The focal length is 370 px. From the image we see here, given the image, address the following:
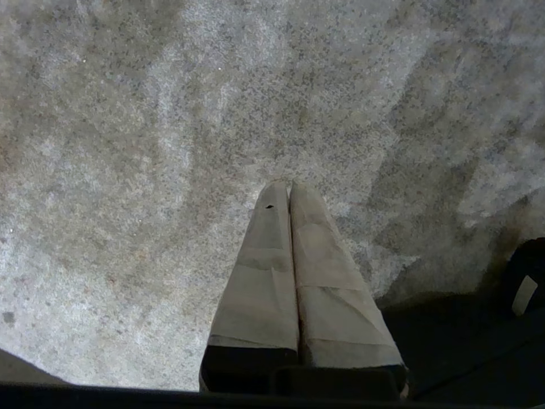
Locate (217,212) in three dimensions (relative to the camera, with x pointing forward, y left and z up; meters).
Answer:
(0.454, 0.070, -0.010)

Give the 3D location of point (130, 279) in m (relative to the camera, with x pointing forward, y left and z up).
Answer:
(0.494, 0.196, -0.103)

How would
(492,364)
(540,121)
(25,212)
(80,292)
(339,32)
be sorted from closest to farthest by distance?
(492,364), (339,32), (540,121), (25,212), (80,292)

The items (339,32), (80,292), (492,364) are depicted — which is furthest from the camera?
(80,292)

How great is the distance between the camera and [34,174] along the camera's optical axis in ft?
1.429

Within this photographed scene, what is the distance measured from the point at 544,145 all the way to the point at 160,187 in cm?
43.9

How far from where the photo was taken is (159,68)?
1.273 feet

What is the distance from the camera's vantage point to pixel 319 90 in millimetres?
397

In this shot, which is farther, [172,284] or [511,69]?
[172,284]

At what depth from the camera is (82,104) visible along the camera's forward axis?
0.403 meters

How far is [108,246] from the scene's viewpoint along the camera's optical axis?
474 millimetres

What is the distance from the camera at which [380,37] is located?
37.7 centimetres

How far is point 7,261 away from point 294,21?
48.7 cm

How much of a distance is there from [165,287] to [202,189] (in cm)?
15.8

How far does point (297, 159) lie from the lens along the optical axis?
0.427 metres

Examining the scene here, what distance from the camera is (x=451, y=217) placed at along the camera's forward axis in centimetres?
45.5

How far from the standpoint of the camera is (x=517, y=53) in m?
0.383

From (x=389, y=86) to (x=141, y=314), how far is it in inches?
17.36

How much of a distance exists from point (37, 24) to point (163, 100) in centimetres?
14.9

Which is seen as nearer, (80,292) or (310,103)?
(310,103)

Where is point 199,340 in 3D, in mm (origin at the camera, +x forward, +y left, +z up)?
(536, 109, -202)

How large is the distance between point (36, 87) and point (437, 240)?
0.507 meters

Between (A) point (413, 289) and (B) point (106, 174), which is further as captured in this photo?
(A) point (413, 289)
